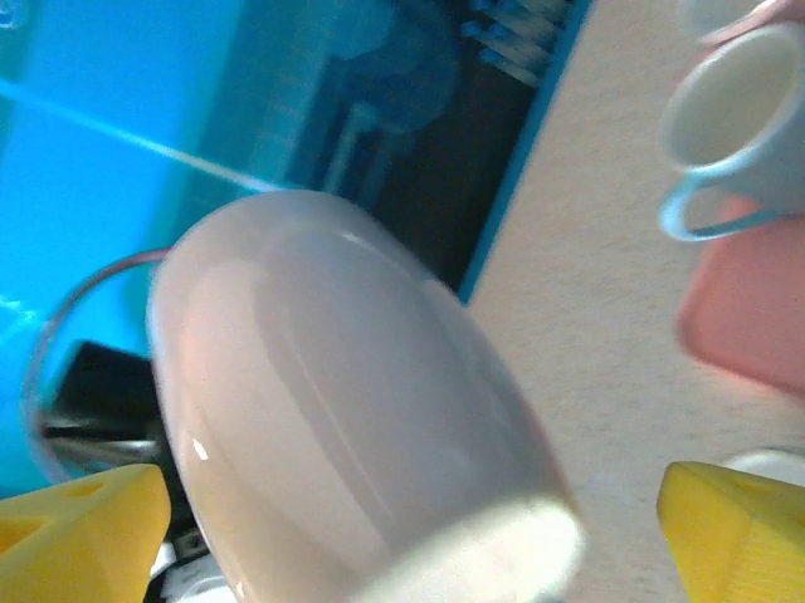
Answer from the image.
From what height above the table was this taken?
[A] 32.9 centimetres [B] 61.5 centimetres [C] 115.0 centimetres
A
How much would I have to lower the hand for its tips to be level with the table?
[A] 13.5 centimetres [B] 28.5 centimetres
B
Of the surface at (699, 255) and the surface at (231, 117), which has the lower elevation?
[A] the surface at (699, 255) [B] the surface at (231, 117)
A
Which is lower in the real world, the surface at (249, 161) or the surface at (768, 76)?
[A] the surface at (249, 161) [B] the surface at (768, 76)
B
